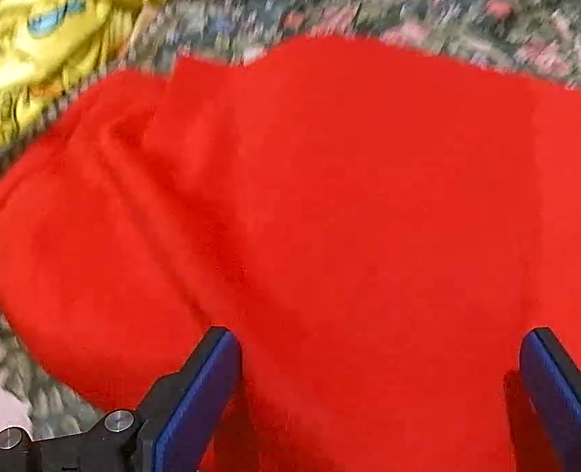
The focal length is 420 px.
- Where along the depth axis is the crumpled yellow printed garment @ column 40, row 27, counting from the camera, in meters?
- around 0.385 metres
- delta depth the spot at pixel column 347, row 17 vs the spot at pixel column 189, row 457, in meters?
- around 0.339 metres
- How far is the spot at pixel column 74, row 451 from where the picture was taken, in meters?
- around 0.069 metres
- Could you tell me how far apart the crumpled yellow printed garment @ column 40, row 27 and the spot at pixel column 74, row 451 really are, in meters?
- around 0.492 metres
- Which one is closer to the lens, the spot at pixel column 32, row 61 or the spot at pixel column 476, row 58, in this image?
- the spot at pixel column 476, row 58
